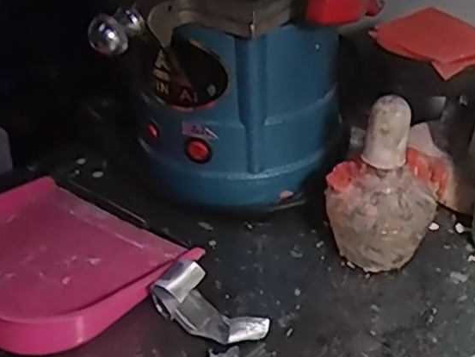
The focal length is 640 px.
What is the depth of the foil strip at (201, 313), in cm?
39.8
